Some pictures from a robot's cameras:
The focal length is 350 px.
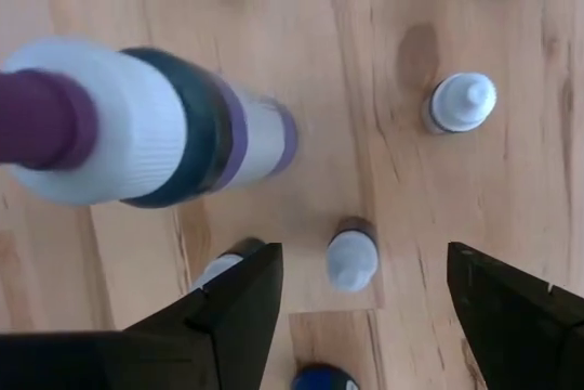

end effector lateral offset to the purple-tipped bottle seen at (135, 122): Left: 0.04 m.
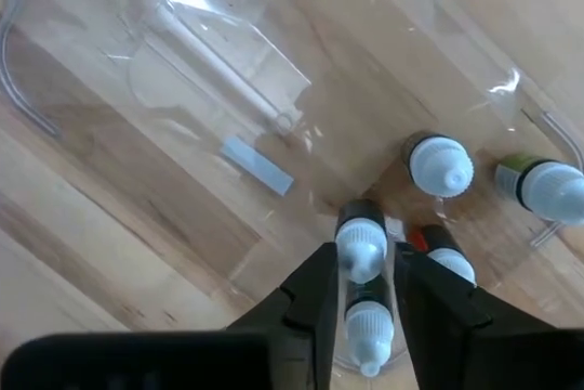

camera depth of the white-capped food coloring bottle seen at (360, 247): 0.10 m.
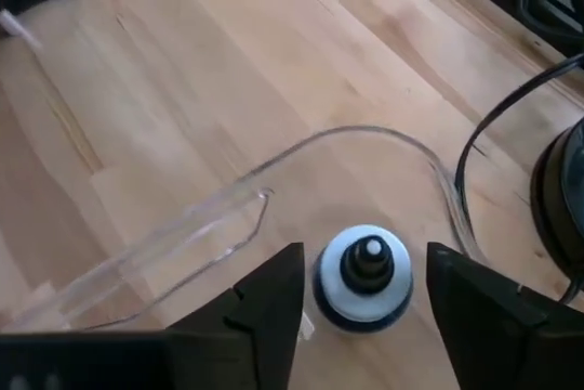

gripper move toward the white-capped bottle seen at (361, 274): Left: 0.00 m / down: 0.00 m / back: 0.01 m.
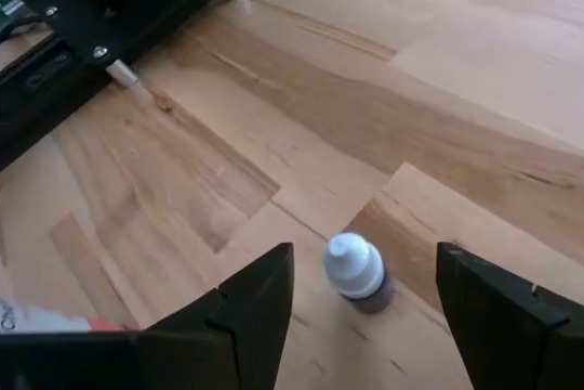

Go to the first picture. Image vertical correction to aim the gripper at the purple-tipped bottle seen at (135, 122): Up.
